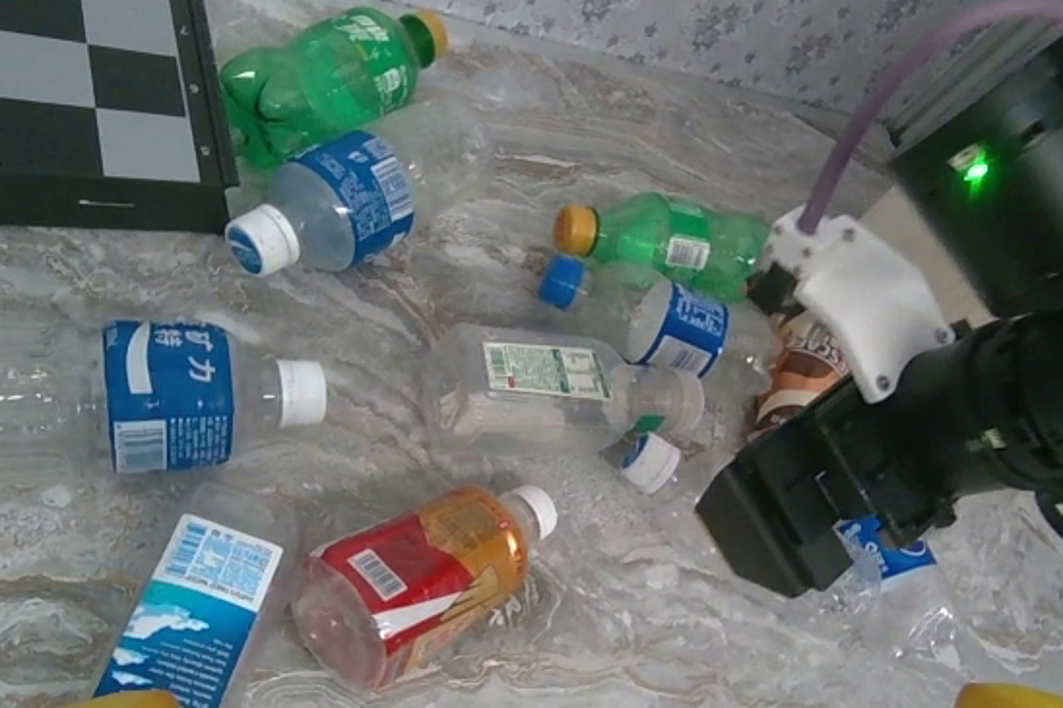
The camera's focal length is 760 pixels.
<question>For the orange cap at (x=435, y=32) and the red-labelled bottle at (x=418, y=579) to be equally far from the camera by moving only the red-labelled bottle at (x=418, y=579), should the red-labelled bottle at (x=418, y=579) go away from the camera or toward the camera?</question>
<answer>Away from the camera.</answer>
<question>Would it be a mistake to say the orange cap at (x=435, y=32) is farther from the camera than the red-labelled bottle at (x=418, y=579)?</question>
<answer>No.</answer>
